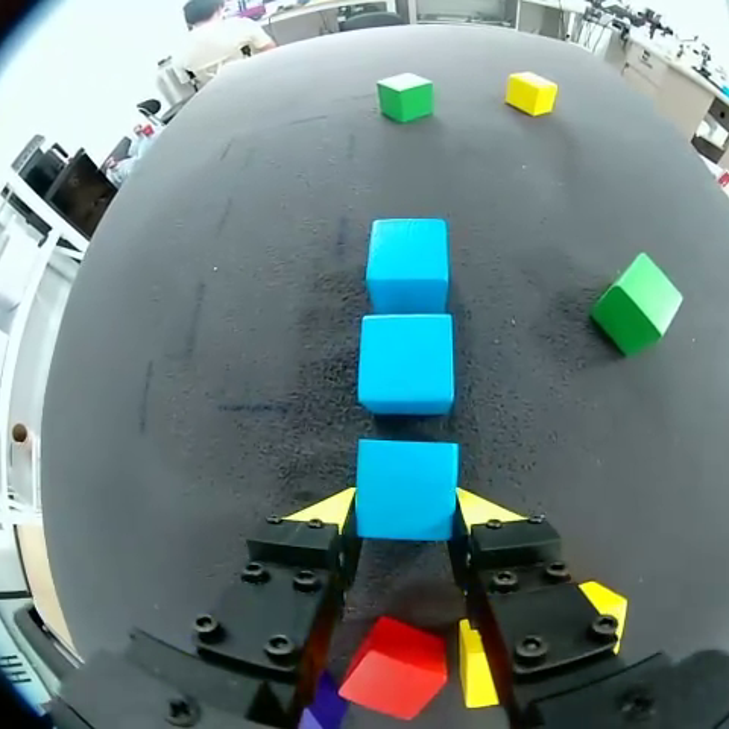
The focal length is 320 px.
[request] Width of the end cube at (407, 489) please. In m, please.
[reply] 0.030 m
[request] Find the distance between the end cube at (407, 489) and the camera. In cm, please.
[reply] 8.8 cm
